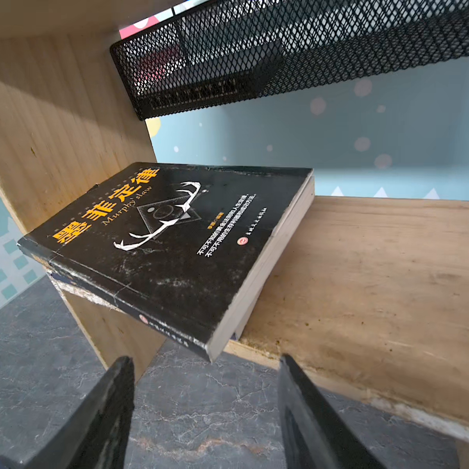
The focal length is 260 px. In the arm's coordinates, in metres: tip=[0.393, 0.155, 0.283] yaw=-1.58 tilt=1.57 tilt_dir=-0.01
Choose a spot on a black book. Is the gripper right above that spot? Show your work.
Black book: pixel (168, 243)
Spot straight below the gripper: (226, 460)
Offset right in the picture ~ -0.021 m
Offset up in the picture ~ 0.086 m
Picture right, in the arm's axes = (cos(yaw), sin(yaw)) = (cos(-1.58), sin(-1.58)) = (-0.009, -1.000)
Picture up, in the arm's axes = (-sin(yaw), cos(yaw)) = (1.000, -0.009)
Move = offset right * picture right + offset up * picture up = -0.021 * (-0.009, -1.000) + 0.086 * (1.000, -0.009) = (0.086, 0.020) m
Target = tip + move = (0.393, 0.155) + (0.086, 0.020) = (0.479, 0.175) m
Distance to move = sqrt(0.086**2 + 0.020**2) = 0.088 m
Lined up (within 0.02 m)? 0.088 >= 0.02, so no
